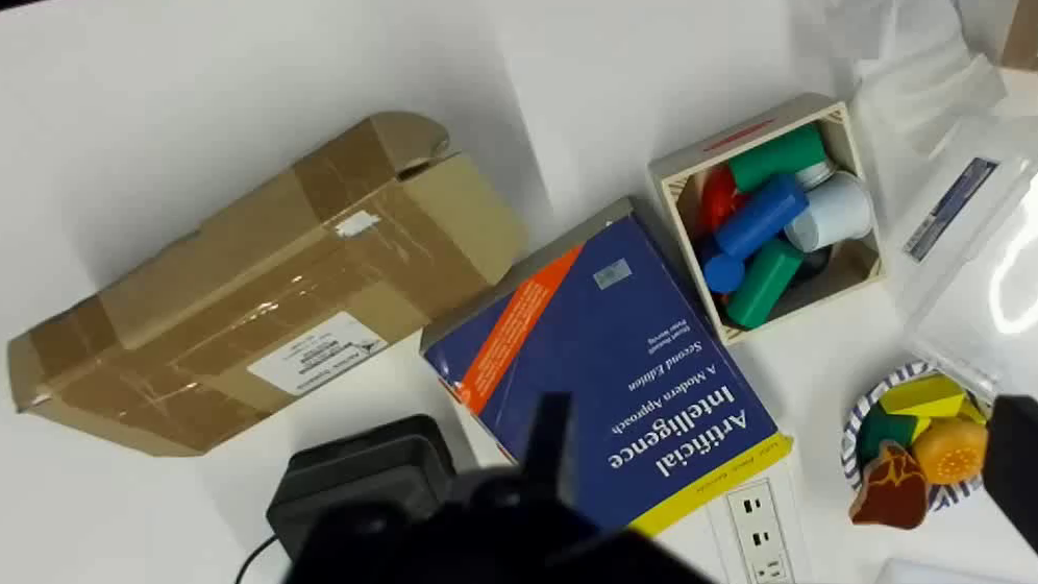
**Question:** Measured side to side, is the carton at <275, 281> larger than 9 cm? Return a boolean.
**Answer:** True

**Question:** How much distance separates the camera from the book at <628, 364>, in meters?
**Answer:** 0.552

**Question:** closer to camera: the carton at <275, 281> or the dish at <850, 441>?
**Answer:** carton

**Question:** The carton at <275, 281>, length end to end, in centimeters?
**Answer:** 29.5

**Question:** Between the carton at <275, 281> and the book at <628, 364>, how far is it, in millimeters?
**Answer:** 237

